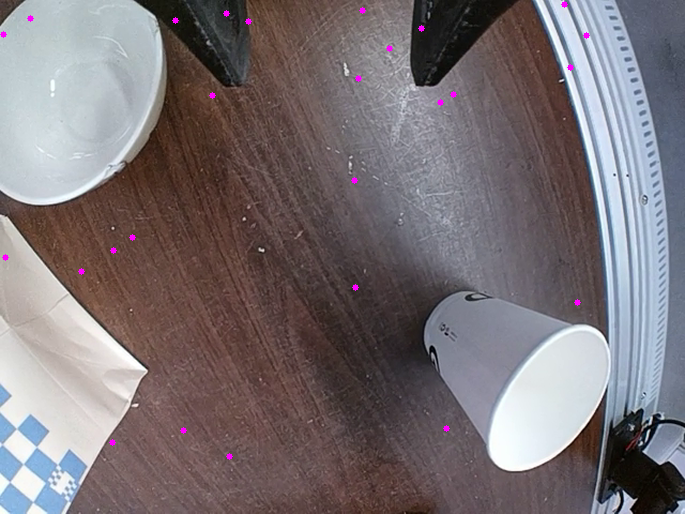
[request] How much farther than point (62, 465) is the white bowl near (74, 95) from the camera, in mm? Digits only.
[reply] 56
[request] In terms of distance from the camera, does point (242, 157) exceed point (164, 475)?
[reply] No.
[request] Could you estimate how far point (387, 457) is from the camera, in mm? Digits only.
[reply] 275
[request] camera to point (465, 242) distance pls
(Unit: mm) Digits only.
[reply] 245
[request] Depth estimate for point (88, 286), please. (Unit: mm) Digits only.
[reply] 202
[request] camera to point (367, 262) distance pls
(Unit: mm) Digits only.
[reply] 235
